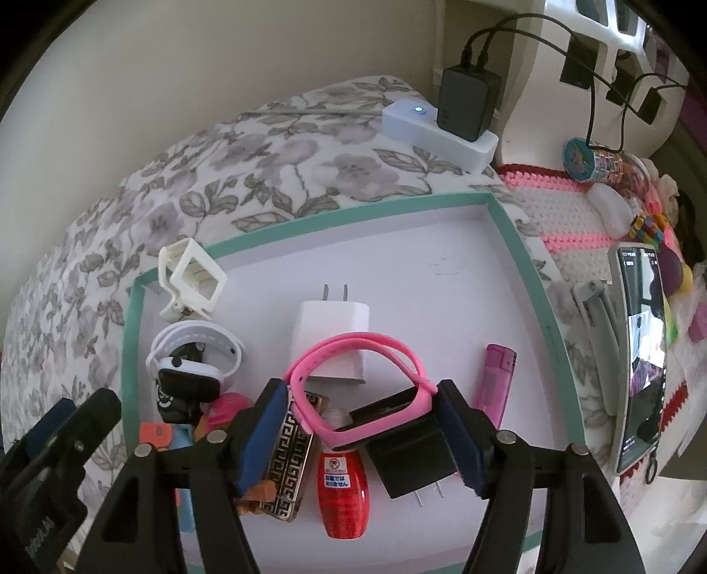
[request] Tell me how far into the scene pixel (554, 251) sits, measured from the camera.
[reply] Pixel (554, 251) sits about 7.7 inches away.
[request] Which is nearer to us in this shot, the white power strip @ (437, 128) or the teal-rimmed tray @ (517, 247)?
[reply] The teal-rimmed tray, I think.
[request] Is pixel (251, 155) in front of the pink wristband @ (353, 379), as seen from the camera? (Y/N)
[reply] N
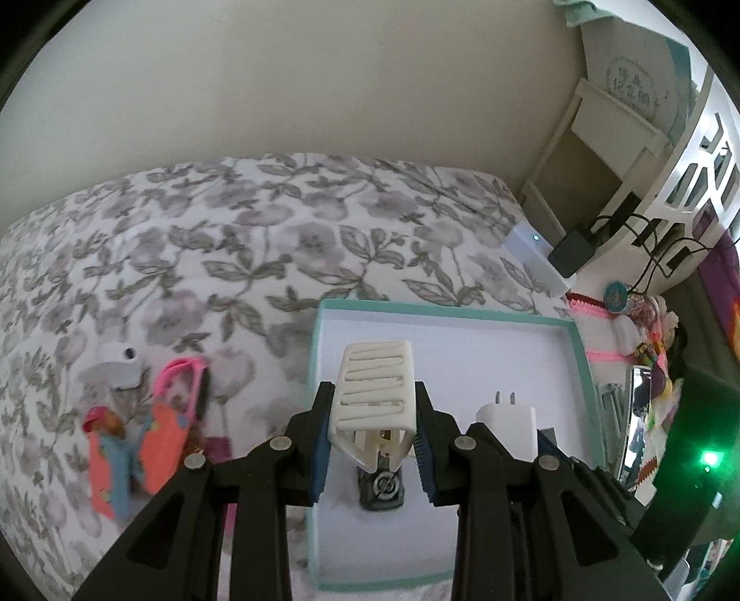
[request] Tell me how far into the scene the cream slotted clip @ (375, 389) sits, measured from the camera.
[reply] The cream slotted clip @ (375, 389) sits about 4.3 inches away.
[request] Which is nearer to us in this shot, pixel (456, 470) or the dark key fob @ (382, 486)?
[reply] Pixel (456, 470), I think.
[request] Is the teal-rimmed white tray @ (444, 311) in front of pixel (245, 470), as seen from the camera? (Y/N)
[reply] N
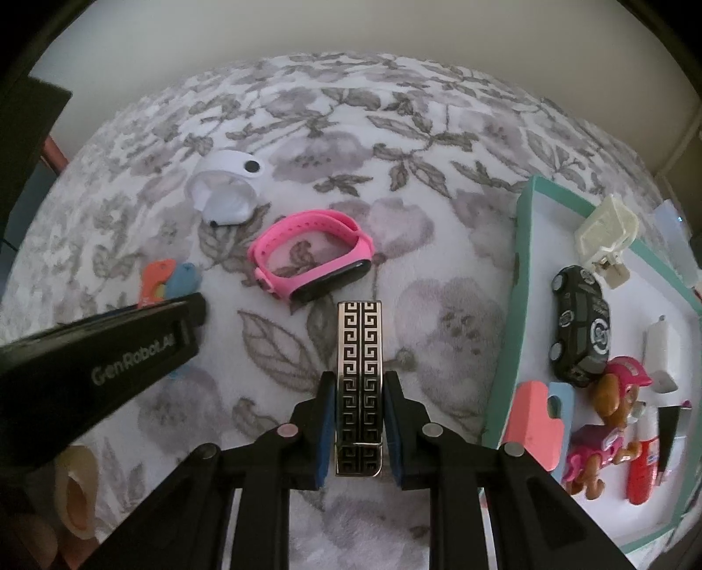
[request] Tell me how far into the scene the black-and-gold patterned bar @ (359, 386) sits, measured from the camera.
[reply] The black-and-gold patterned bar @ (359, 386) sits about 4.5 inches away.
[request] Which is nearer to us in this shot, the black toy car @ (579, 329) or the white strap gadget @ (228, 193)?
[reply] The black toy car, I think.
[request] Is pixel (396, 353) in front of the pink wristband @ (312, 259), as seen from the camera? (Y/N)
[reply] Y
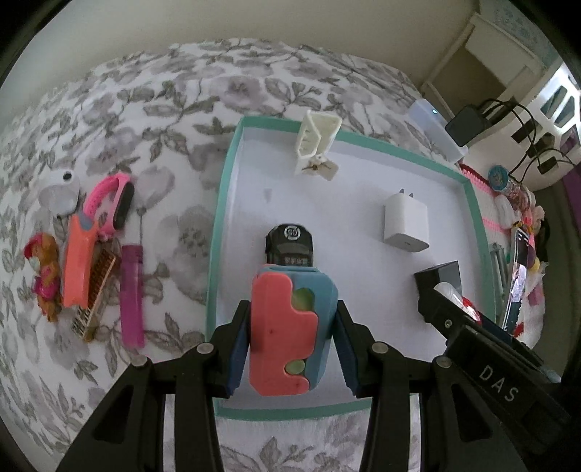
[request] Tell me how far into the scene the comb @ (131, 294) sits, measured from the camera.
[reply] The comb @ (131, 294) sits about 5.3 inches away.
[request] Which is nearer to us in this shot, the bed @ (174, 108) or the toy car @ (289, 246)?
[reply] The toy car, I think.
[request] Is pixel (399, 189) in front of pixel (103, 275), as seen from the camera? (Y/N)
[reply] N
